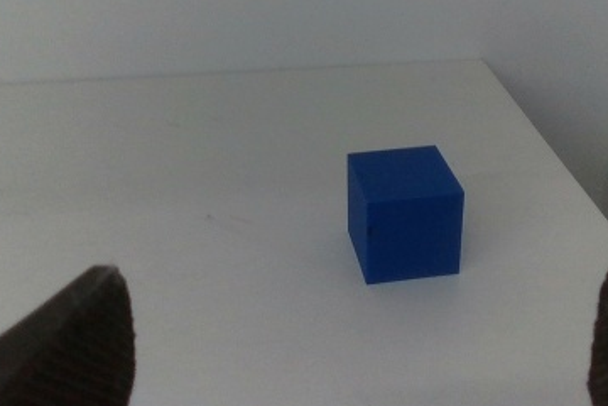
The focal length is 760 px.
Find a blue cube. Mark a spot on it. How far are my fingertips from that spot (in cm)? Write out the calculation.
Where the fingertips would meet: pixel (368, 315), depth ≈ 11.9 cm
Blue cube: pixel (406, 215), depth ≈ 38.2 cm
Ahead = object depth - fingertip depth = 38.2 - 11.9 = 26.3 cm
Right of the fingertips ≈ 3.3 cm
Down from the fingertips ≈ 2.0 cm
Total distance = √(ahead² + right² + down²) = √(26.3² + 3.3² + 2.0²) = 26.6 cm
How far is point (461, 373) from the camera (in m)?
0.34
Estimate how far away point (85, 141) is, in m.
0.55
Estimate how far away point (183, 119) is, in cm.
58.0
